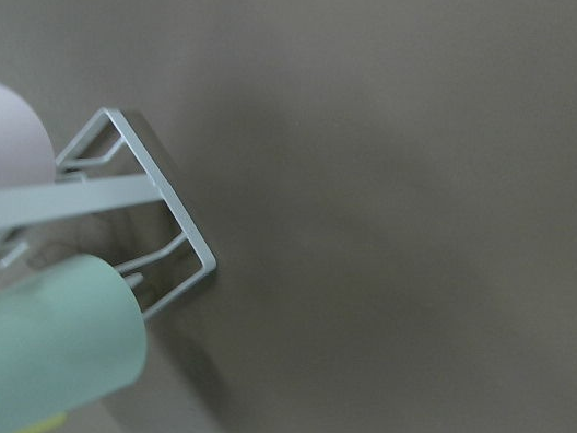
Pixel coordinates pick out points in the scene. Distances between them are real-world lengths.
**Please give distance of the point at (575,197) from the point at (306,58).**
16.2 cm

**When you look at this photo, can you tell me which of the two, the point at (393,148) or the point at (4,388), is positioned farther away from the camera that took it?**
the point at (393,148)

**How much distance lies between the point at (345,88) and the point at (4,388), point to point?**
22.7 cm

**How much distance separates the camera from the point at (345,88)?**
29.4 cm

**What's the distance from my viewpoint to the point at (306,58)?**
30.1 cm

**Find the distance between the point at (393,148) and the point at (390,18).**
7.0 cm

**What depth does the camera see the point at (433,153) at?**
28.0 cm

